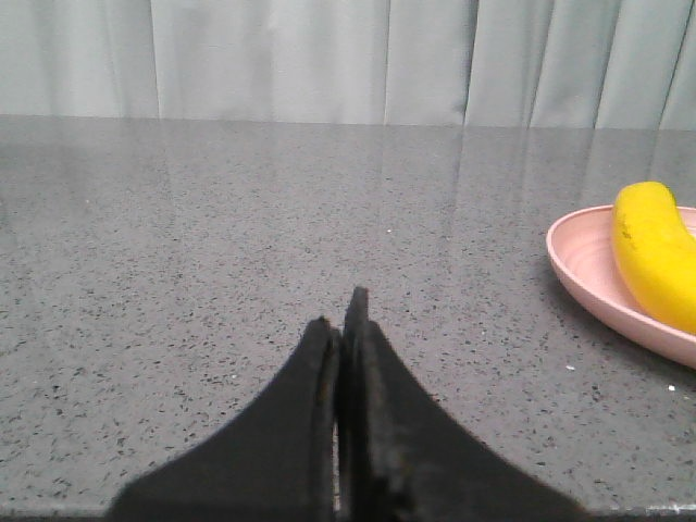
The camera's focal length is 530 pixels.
- The surface at (x=364, y=194) — depth?
[A] 1.192 m
[B] 0.758 m
[C] 0.307 m
[D] 0.483 m
- D
- Camera-to-surface at (x=604, y=128) range?
[A] 0.770 m
[B] 0.472 m
- A
- In terms of depth, which comes first from the camera: the surface at (x=641, y=189) or the surface at (x=486, y=412)?
[A] the surface at (x=486, y=412)
[B] the surface at (x=641, y=189)
- A
- How far is the surface at (x=641, y=189) away from the surface at (x=164, y=87)?
[A] 0.951 m
[B] 0.393 m
[C] 0.611 m
- C
